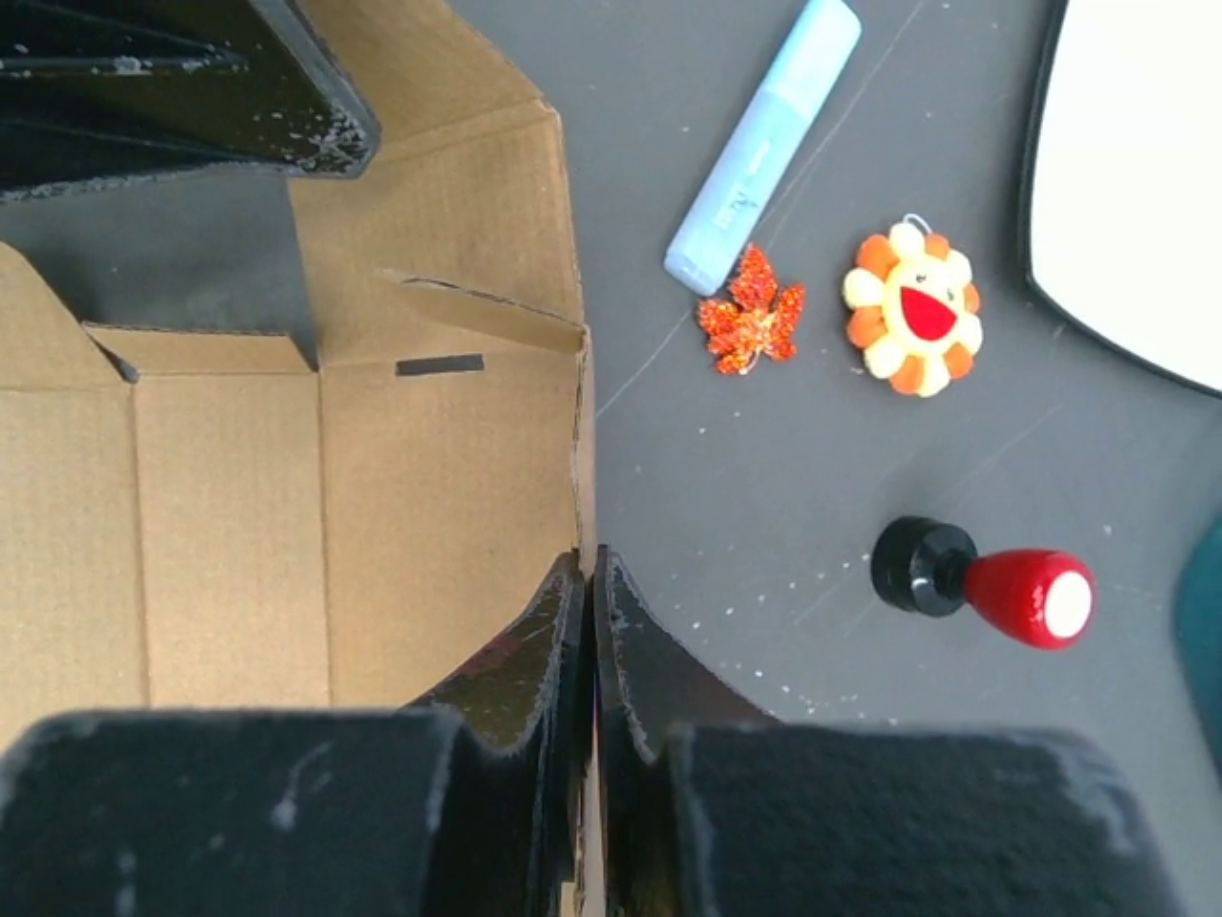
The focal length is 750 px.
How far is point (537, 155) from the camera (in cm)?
16.3
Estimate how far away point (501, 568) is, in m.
0.191
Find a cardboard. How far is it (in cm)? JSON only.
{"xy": [239, 526], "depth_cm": 21.3}
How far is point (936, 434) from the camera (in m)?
0.328
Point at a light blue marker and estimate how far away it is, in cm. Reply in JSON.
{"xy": [711, 239], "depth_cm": 25.9}
